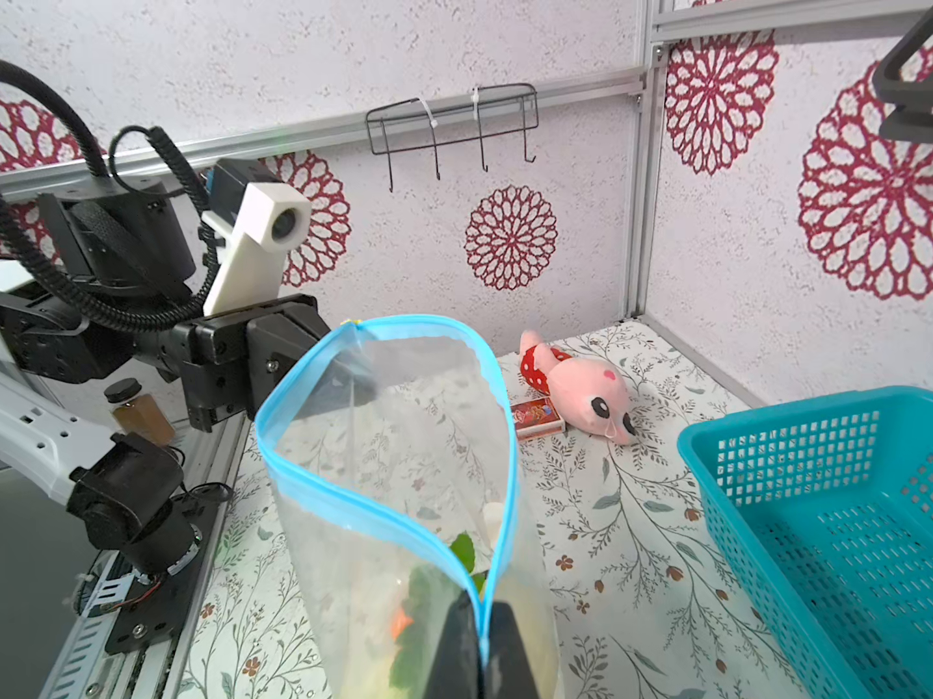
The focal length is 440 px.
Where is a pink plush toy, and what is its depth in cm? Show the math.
Location: (584, 382)
Edge pixels: (565, 419), (590, 357)
Size in pixels = √((590 - 565)² + (419 - 357)²) = 67 px
Physical size ≈ 8.1 cm
Distance = focal length × physical size / size in pixels = 440 × 8.1 / 67 = 53.2 cm
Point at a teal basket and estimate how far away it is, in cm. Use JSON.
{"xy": [917, 547], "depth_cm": 41.3}
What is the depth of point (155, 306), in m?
0.295
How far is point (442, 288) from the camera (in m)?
0.773
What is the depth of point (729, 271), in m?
0.636
